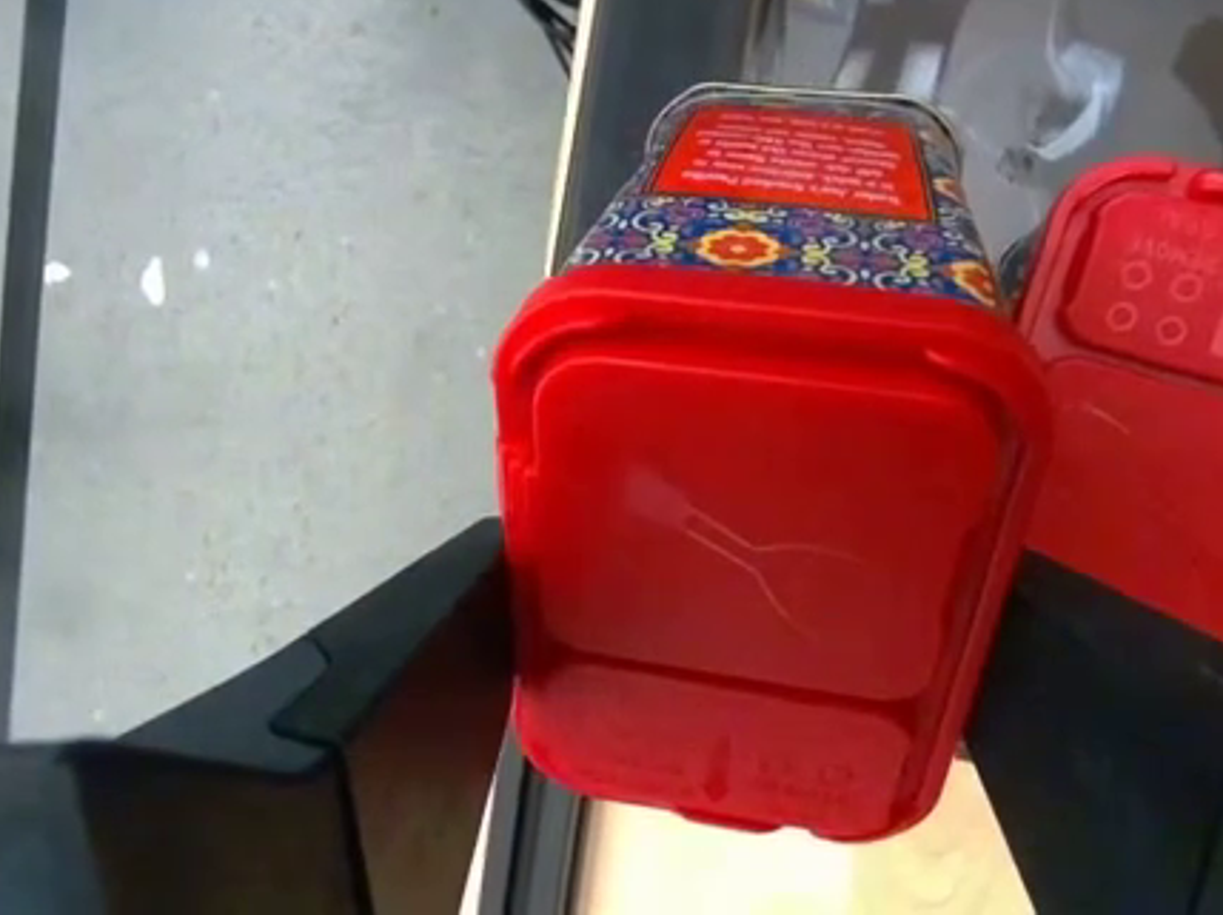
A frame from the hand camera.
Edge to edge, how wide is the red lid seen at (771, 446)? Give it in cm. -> Roughly 4.5 cm.
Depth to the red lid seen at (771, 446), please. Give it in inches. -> Roughly 3.0 in.
